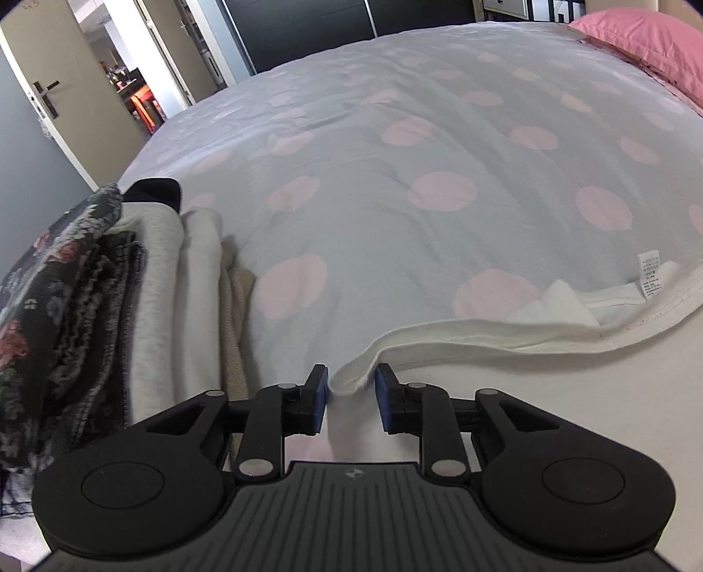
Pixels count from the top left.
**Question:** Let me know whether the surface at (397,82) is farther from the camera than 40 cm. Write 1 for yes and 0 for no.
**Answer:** 1

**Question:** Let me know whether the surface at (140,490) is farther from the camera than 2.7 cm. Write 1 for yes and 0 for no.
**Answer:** 1

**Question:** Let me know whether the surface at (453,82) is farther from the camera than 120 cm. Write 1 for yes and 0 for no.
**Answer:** 0

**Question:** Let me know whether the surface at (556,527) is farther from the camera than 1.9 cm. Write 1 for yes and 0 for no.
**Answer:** 1

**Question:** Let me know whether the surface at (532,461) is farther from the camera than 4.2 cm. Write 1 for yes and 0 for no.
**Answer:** 1

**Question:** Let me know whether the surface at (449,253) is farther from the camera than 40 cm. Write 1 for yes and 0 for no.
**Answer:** 0

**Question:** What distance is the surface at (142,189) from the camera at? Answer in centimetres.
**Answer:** 25.5

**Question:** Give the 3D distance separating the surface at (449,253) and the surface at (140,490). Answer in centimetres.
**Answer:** 27.2

